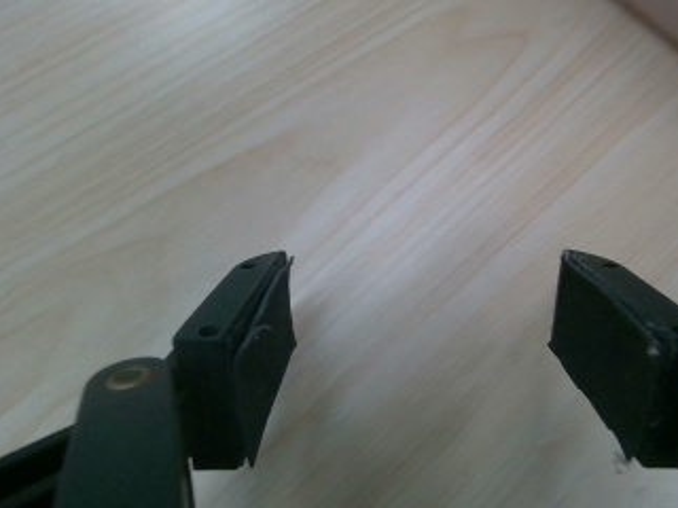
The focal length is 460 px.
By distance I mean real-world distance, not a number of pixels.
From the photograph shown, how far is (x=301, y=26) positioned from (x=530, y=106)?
3.14 inches

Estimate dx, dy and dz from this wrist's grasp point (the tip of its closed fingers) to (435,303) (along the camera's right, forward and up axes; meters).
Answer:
(0.007, 0.013, -0.006)

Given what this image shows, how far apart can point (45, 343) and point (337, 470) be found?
0.082 m

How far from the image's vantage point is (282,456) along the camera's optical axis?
0.116m

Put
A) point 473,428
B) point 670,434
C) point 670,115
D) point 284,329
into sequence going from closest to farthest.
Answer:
1. point 670,434
2. point 284,329
3. point 473,428
4. point 670,115

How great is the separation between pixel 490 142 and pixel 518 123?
12mm

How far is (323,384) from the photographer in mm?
121

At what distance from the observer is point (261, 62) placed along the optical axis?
0.493ft

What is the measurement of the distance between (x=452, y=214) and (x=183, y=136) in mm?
84

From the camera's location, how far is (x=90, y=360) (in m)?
0.124

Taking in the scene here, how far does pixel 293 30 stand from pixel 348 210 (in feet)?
0.221

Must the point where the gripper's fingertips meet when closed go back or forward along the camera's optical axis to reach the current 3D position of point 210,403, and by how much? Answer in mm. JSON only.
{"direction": "back", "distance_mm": 42}

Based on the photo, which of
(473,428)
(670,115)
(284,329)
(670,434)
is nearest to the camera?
(670,434)

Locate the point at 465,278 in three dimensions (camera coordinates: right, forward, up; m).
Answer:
(0.036, 0.127, -0.007)

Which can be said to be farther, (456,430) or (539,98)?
(539,98)

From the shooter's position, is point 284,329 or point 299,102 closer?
point 284,329

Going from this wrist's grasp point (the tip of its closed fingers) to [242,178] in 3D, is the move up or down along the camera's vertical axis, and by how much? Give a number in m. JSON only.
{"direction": "up", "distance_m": 0.030}

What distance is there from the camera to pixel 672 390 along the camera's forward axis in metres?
0.063

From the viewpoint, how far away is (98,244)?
0.439 ft

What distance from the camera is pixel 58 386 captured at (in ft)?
0.402

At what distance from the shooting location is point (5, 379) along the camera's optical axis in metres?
0.123

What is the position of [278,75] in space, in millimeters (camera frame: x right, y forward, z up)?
(-19, 148, 57)

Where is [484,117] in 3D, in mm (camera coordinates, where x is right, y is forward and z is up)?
(46, 142, 43)

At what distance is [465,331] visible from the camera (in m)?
0.123

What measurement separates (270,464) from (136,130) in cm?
10.4

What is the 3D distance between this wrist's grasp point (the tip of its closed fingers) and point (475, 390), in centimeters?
3.4

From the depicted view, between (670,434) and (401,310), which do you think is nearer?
(670,434)
